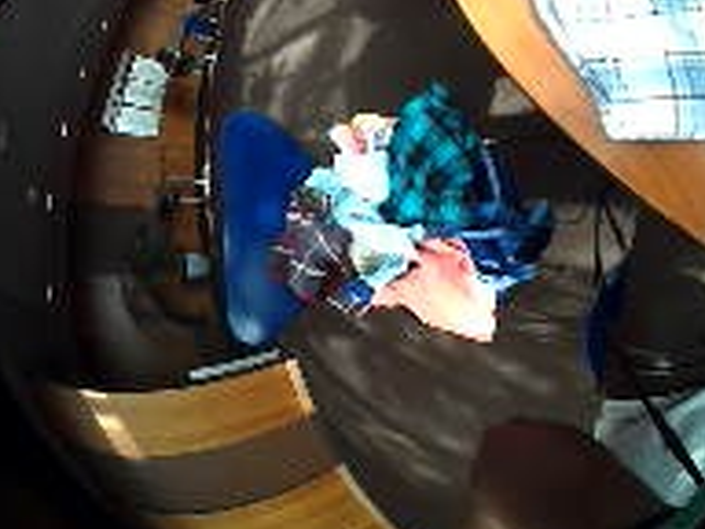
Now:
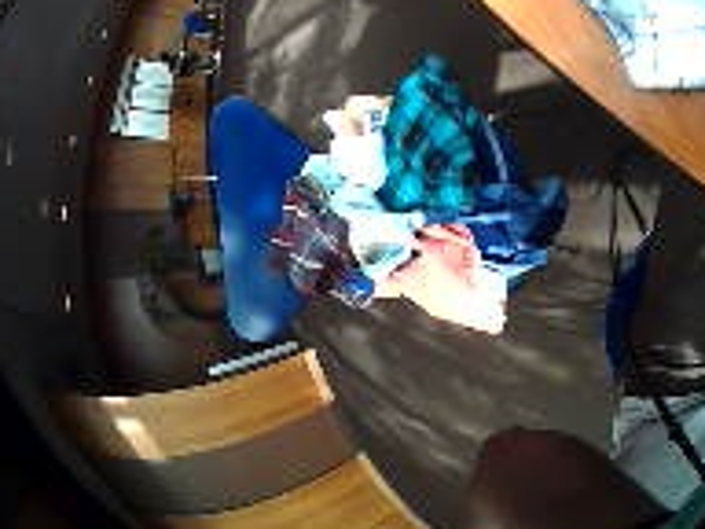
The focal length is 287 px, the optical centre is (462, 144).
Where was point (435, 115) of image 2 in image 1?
[437, 138]
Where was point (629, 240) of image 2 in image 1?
[610, 258]
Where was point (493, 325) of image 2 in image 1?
[483, 334]
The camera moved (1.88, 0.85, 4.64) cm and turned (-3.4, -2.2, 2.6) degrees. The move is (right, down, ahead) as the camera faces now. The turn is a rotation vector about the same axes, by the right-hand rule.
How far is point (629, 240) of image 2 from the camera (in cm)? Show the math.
Same point in image 1: (610, 258)
Lens distortion: too large to triangulate
Estimated depth ~ 78.9 cm
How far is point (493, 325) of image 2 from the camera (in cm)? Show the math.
Same point in image 1: (483, 334)
Lens distortion: too large to triangulate
Estimated depth ~ 44.6 cm
